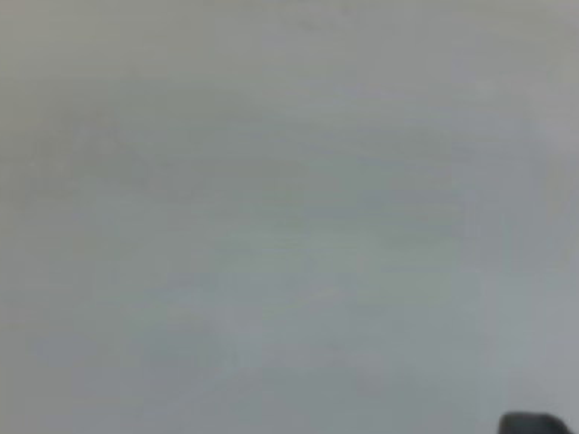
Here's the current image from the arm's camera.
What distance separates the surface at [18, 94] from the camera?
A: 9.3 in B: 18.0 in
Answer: B
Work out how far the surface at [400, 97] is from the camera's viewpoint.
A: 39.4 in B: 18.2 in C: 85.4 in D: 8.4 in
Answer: B
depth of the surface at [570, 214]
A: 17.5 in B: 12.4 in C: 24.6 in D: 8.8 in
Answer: A
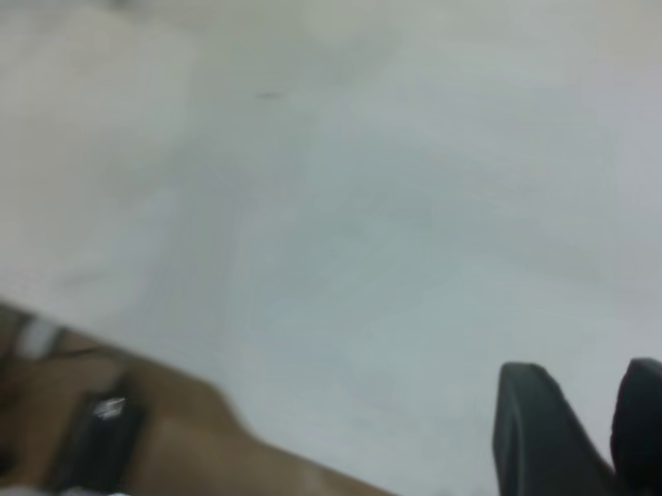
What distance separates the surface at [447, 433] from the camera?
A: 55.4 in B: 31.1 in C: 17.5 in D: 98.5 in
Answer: C
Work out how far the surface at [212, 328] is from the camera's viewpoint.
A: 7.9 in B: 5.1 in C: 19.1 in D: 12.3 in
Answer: C
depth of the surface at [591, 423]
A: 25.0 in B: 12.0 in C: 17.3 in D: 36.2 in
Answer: C
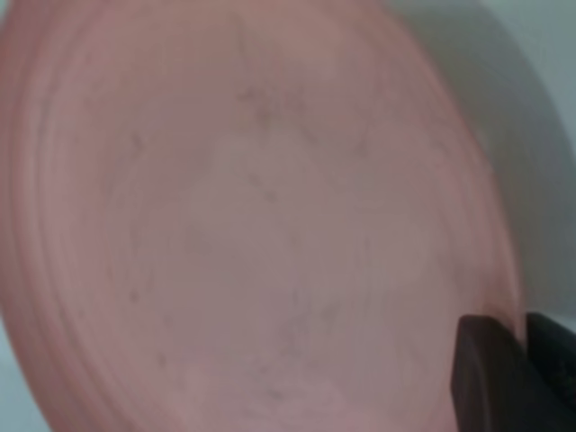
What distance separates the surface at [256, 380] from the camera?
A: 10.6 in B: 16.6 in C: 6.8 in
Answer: C
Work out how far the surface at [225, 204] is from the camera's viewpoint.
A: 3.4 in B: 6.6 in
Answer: B
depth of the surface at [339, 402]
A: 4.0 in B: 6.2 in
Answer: B
